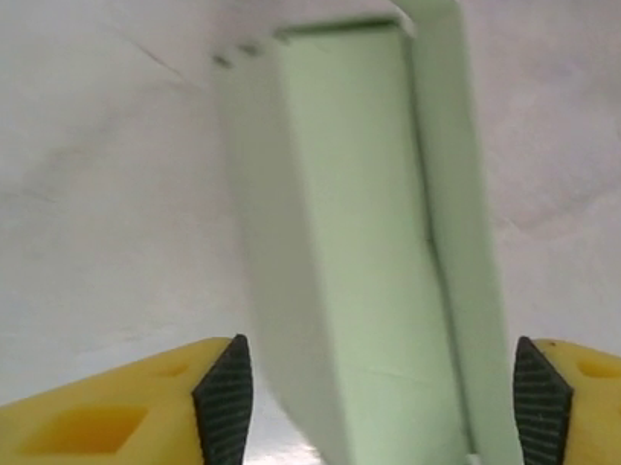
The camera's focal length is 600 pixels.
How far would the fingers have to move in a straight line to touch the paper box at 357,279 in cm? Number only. 8
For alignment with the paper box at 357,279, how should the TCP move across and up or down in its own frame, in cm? left: 1, then down: 4
